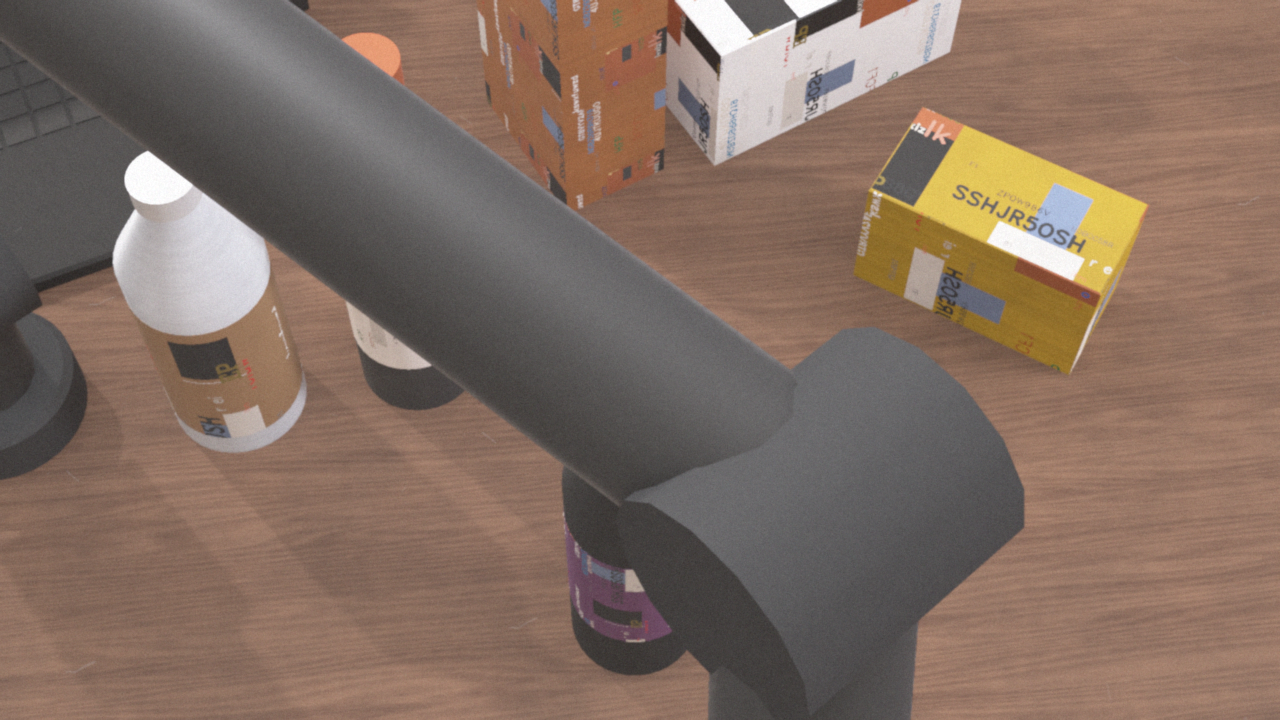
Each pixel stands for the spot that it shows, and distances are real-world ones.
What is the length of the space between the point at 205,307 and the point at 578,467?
0.416 meters

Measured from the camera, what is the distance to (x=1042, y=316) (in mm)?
892

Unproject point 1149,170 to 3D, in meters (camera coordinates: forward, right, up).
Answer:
(0.990, 0.282, 0.105)

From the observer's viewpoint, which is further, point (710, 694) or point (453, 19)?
point (453, 19)

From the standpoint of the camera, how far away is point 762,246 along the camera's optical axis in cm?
96.2

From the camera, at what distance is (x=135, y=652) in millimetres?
837

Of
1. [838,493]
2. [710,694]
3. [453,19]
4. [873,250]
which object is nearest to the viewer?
[838,493]

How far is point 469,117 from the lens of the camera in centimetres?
100.8

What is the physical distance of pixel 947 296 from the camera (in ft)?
3.023

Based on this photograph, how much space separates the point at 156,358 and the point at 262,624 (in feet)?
0.442

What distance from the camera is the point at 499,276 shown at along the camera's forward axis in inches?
15.86

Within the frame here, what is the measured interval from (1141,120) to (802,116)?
192mm

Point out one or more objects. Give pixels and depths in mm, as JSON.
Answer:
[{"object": "bottle", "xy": [208, 312], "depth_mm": 790}]

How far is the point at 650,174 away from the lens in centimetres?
98.5

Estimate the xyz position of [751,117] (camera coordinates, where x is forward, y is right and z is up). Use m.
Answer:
(0.973, 0.061, 0.132)

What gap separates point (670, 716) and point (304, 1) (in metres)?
0.483

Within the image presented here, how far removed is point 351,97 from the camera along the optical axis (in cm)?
41.3
